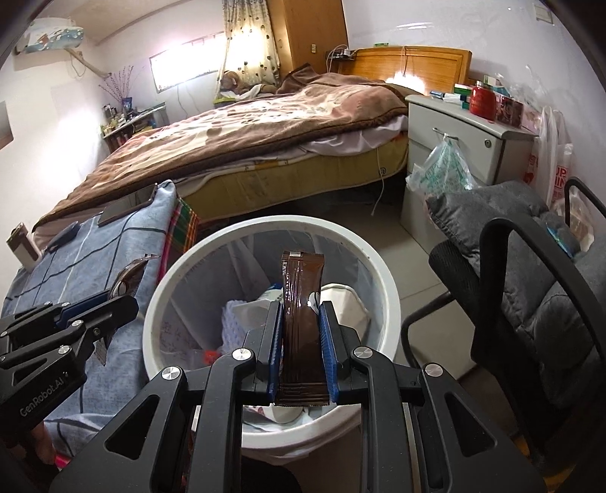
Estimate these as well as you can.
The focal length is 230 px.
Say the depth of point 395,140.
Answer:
Roughly 73.1 centimeters
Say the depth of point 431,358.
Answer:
Roughly 56.6 centimeters
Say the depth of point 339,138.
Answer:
Roughly 71.9 centimeters
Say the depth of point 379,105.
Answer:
Roughly 73.3 centimeters
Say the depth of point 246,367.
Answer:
Roughly 7.2 centimeters
